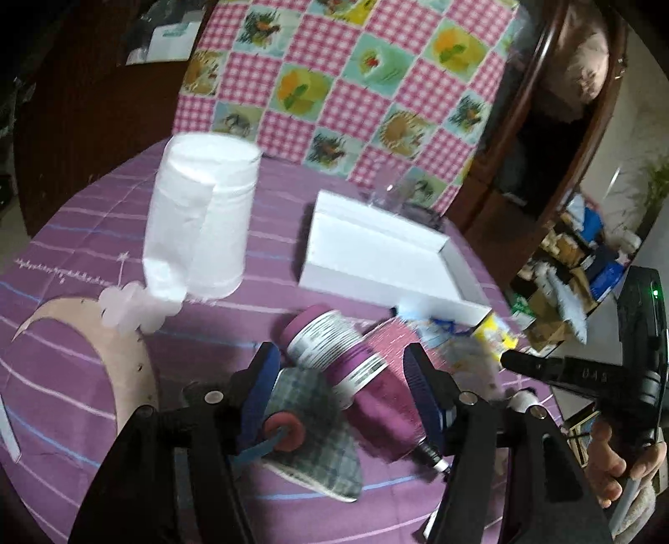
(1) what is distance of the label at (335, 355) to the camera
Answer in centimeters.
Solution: approximately 17.5 cm
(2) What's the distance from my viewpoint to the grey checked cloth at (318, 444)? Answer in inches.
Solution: approximately 5.1 in
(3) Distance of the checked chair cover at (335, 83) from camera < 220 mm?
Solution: no
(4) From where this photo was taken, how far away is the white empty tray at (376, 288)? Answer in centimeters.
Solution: approximately 28.6 cm
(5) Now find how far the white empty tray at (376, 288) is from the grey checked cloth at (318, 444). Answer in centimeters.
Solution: approximately 18.6 cm
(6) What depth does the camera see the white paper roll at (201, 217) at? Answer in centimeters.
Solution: approximately 16.8 cm
